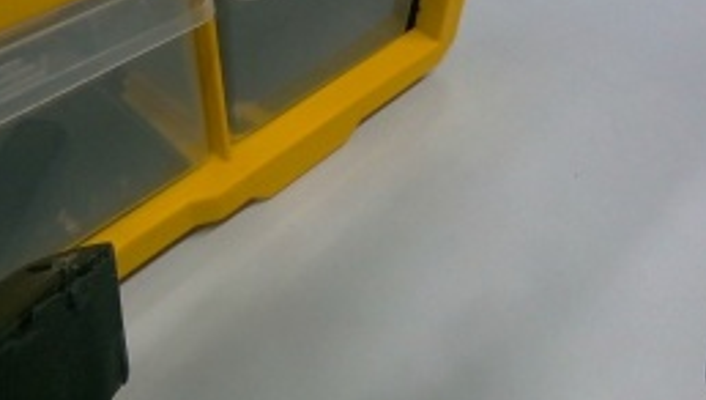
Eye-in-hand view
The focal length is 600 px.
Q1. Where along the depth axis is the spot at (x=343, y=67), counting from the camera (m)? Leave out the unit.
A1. 0.259

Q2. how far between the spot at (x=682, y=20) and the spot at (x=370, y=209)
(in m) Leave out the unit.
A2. 0.247

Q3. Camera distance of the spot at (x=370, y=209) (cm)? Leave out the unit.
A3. 24.9

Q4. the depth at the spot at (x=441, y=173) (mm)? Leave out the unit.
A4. 266

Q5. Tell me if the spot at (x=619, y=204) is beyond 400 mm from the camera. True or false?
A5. false

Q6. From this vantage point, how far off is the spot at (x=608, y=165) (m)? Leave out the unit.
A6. 0.278

